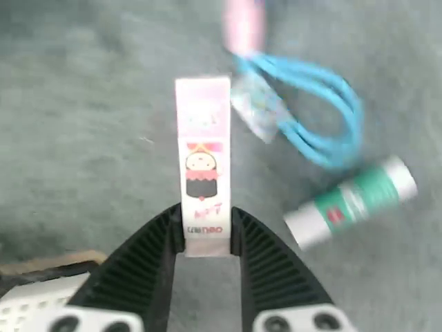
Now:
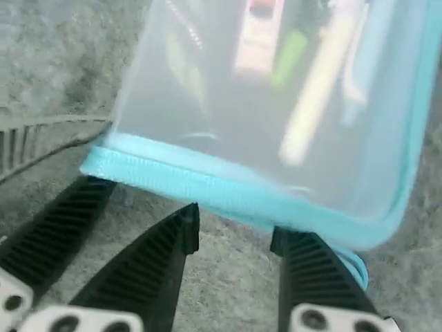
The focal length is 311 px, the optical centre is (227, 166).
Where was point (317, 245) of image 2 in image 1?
on the gripper
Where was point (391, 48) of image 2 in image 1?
out of view
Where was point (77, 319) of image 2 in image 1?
on the gripper
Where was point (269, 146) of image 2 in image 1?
out of view
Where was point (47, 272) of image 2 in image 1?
on the gripper
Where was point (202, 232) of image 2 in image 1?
[158, 28]
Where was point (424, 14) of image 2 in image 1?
out of view
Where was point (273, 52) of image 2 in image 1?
out of view
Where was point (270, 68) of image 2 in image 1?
out of view
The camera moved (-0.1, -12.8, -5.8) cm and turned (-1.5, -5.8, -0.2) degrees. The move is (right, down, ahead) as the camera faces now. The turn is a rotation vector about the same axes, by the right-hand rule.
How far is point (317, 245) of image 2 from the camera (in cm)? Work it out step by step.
Match in image 1: it moves with the camera, so can't triangulate
Estimated depth ≈ 10.4 cm
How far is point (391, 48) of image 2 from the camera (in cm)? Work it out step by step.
Match in image 1: out of view, so can't triangulate
Estimated depth ≈ 17.7 cm
